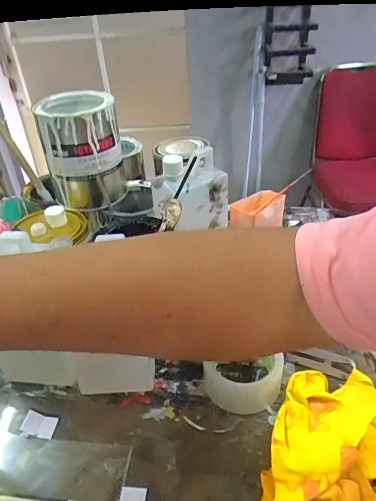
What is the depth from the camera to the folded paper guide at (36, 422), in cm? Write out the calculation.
Edges: (23, 420), (55, 430)
Actual size across the view ≈ 3.9 cm
Size in pixels = sqrt((55 - 23)^2 + (430 - 420)^2) = 34 px
Focal length ≈ 400 px
Depth = focal length * actual size / size in pixels = 400 * 3.9 / 34 = 45.9 cm
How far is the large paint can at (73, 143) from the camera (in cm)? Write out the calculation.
Edges: (70, 91), (89, 210)
Actual size across the view ≈ 17.2 cm
Size in pixels = sqrt((89 - 70)^2 + (210 - 91)^2) = 121 px
Depth = focal length * actual size / size in pixels = 400 * 17.2 / 121 = 56.9 cm
